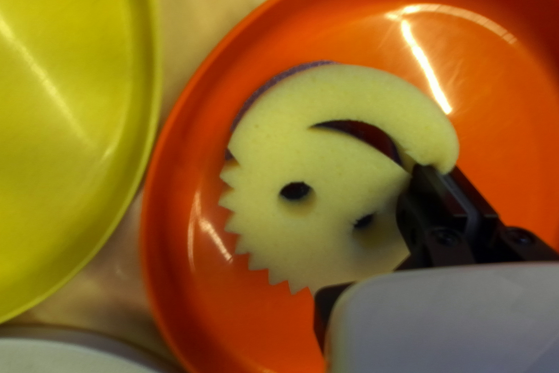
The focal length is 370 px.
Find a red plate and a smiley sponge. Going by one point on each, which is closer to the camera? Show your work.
Red plate: pixel (507, 138), depth ≈ 19.9 cm
Smiley sponge: pixel (328, 152), depth ≈ 14.4 cm
Comparison: 14.4 < 19.9
Answer: smiley sponge
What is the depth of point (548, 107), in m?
0.194
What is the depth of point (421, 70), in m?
0.181
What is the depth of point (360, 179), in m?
0.150
